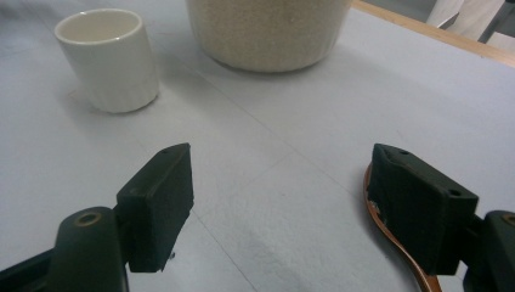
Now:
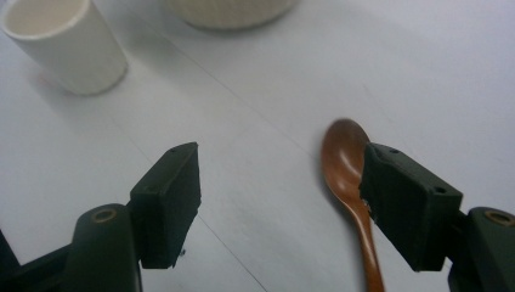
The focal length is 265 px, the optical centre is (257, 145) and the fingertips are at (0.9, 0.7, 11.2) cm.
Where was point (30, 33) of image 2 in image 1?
[79, 40]
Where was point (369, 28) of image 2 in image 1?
[396, 85]
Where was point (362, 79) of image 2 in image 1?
[395, 126]
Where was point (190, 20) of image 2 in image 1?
[226, 59]
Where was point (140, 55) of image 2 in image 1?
[172, 86]
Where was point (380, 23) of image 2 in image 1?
[406, 82]
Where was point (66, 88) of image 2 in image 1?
[94, 104]
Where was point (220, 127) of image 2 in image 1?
[250, 156]
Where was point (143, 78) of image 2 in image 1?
[173, 105]
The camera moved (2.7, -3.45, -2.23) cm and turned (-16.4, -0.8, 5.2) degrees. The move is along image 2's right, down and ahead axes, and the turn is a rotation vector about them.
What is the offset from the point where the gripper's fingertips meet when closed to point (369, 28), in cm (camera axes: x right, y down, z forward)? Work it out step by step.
In image 1: (396, 85)
Lens distortion: small
Corrected for the turn = (396, 85) rotated by (16.4, 0.8, -5.2) degrees = (408, -19)
Shift in y = -19 − 28 = -47 px
Pixels from centre = -19 − 145 = -164 px
Depth = (focal length × move down − pixels from centre × move ahead) ÷ shift = (265 × (-3.45) − (-164) × (-2.23)) ÷ (-47) = (-914.25 − 365.72) ÷ (-47) = -1279.97 ÷ (-47) = 27.2 cm
Right of the camera ≈ 11.7 cm
Down from the camera ≈ -12.1 cm
From the fingertips = (right, down, depth) − fingertips = (11.7, -12.1, 27.2) − (0.9, 0.7, 11.2) = (10.8, -12.8, 16.0) cm
Between the fingers? no
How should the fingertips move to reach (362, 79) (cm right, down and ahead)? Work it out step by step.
In image 1: (395, 126)
Lens distortion: small
Corrected for the turn = (395, 126) rotated by (16.4, 0.8, -5.2) degrees = (404, 31)
Shift in y = 31 − 79 = -48 px
Pixels from centre = 31 − 145 = -114 px
Depth = (focal length × move down − pixels from centre × move ahead) ÷ shift = (265 × (-3.45) − (-114) × (-2.23)) ÷ (-48) = (-914.25 − 254.22) ÷ (-48) = -1168.47 ÷ (-48) = 24.3 cm
Right of the camera = (x − centre x) × depth ÷ focal length = (362 − 257) × 24.3 ÷ 265 = 9.6 cm
Down from the camera = (y − centre y) × depth ÷ focal length = (79 − 145) × 24.3 ÷ 265 = -6.1 cm
From the fingertips = (right, down, depth) − fingertips = (9.6, -6.1, 24.3) − (0.9, 0.7, 11.2) = (8.7, -6.8, 13.1) cm
Between the fingers? no
